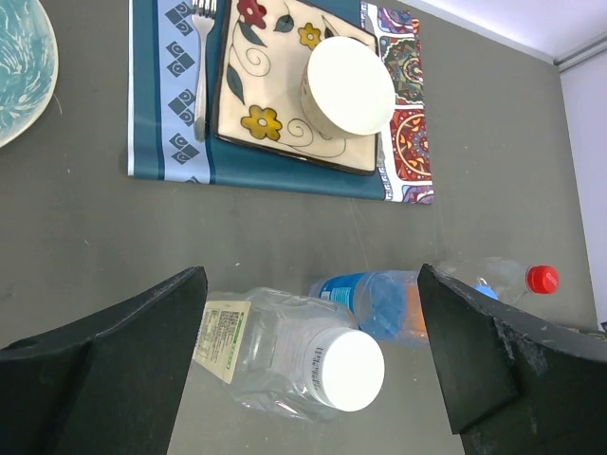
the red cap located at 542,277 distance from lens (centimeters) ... 38.4
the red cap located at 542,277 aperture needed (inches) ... 1.3
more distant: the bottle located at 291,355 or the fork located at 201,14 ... fork
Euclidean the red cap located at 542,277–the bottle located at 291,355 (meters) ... 0.315
